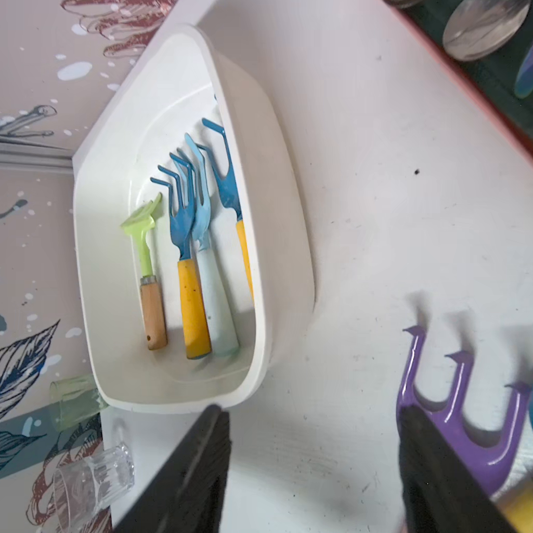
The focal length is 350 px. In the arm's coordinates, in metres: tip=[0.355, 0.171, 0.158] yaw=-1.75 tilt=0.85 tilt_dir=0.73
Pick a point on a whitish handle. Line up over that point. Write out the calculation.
Whitish handle: pixel (215, 300)
Where the gripper would land: (481, 318)
Gap right in the picture ~ -0.257 m
Gap up in the picture ~ -0.023 m (measured in the arm's xy plane; from this camera angle, the point appears above the landing spot)
Picture right, in the arm's axes = (cos(yaw), sin(yaw)) = (cos(-1.75), sin(-1.75)) = (-0.178, -0.984)
Picture up, in the arm's axes = (-sin(yaw), cos(yaw)) = (0.984, -0.178)
Move = gap right * picture right + gap up * picture up = -0.257 * (-0.178, -0.984) + (-0.023) * (0.984, -0.178) = (0.023, 0.257) m
New position = tip + move = (0.355, 0.171) + (0.023, 0.257) = (0.378, 0.428) m
Length of the move = sqrt(0.023**2 + 0.257**2) = 0.258 m
Lined up to begin with (within 0.02 m)? 0.258 >= 0.02, so no
